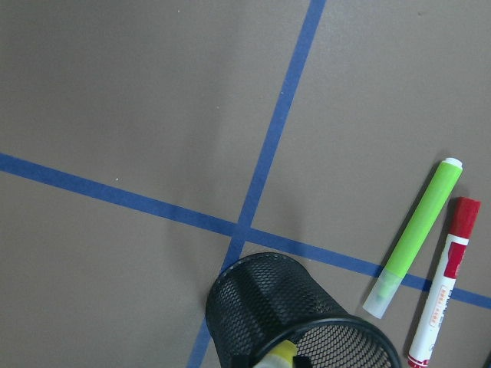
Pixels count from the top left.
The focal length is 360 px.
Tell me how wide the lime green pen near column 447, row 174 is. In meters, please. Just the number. 0.015
